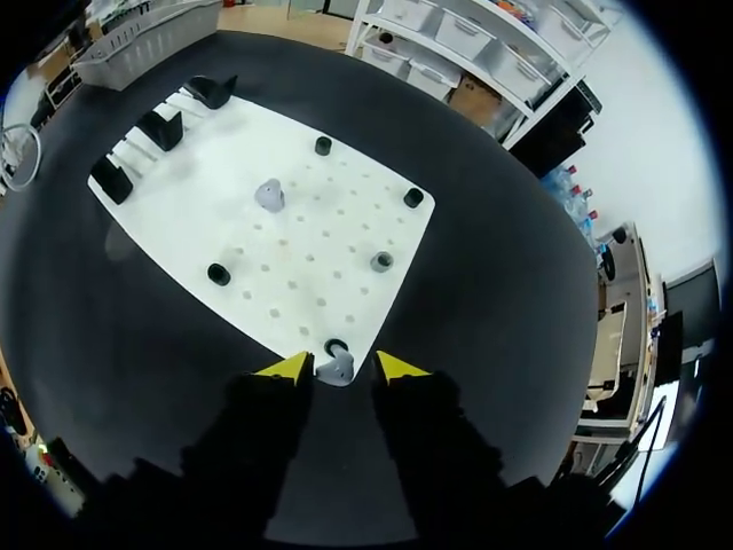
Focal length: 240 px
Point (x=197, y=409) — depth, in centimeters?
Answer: I'd say 11.0 centimeters.
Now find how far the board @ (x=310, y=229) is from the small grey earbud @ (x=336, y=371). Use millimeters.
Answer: approx 90 millimeters
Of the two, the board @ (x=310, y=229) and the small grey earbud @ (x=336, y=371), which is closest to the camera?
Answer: The small grey earbud, I think.
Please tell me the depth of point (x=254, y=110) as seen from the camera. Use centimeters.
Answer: Around 17.3 centimeters.
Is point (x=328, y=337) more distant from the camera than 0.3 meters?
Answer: no
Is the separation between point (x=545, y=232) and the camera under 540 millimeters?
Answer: yes
